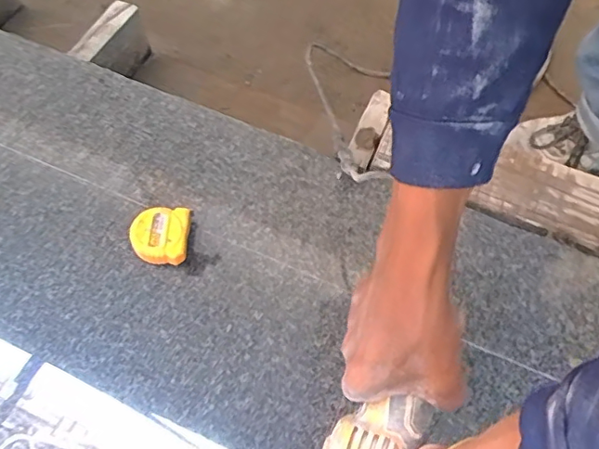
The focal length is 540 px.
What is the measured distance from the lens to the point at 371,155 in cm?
69.8

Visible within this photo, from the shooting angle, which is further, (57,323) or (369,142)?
(369,142)

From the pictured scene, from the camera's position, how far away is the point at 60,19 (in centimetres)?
91.0

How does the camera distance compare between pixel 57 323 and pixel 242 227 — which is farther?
pixel 242 227

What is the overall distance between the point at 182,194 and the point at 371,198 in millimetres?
215

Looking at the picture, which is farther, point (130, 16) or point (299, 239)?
point (130, 16)

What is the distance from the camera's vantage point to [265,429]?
50.2 cm

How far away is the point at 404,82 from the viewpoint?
297 millimetres

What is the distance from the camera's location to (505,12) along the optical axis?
260 mm

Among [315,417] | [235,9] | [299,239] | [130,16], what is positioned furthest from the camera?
[235,9]

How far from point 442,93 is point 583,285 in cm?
40.4

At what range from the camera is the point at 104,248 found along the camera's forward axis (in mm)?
574

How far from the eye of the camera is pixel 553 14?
26.9 cm

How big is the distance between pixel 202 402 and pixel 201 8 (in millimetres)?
714

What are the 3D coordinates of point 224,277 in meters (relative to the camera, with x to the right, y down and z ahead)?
(-0.078, 0.056, 0.566)

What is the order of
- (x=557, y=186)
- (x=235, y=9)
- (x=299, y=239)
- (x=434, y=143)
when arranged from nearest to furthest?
(x=434, y=143) → (x=299, y=239) → (x=557, y=186) → (x=235, y=9)

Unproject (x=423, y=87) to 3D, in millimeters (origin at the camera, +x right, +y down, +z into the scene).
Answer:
(65, -72, 285)

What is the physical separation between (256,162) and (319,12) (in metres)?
0.460

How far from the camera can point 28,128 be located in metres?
0.632

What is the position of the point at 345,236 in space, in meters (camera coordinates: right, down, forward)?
(0.050, 0.013, 0.597)

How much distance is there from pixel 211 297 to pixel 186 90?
0.429 meters

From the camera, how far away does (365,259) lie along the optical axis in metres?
0.582

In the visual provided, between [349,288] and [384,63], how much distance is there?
514 mm
